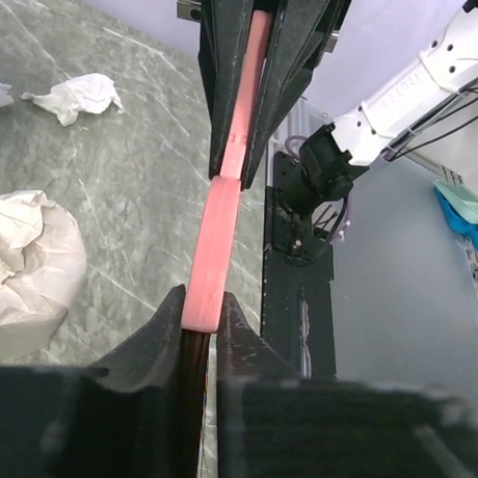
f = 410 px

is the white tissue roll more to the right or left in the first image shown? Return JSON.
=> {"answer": "left"}
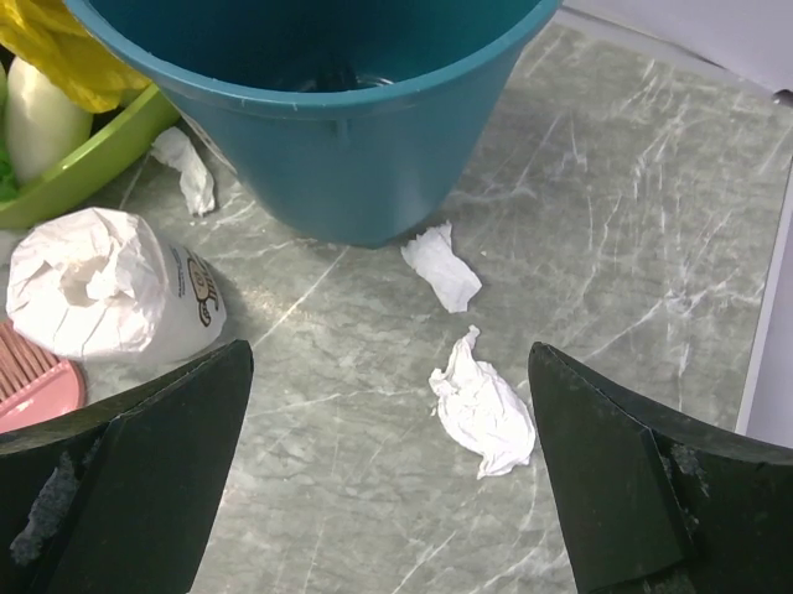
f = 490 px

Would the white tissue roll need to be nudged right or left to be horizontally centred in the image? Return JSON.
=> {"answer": "right"}
